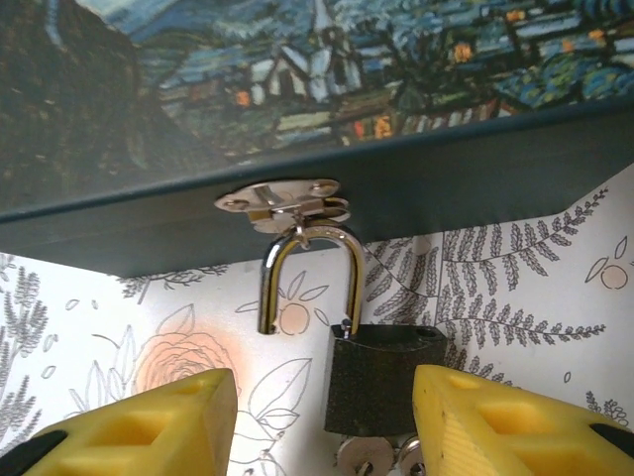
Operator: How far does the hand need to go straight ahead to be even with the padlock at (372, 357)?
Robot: 0.4 in.
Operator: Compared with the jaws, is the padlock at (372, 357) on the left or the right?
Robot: Right.
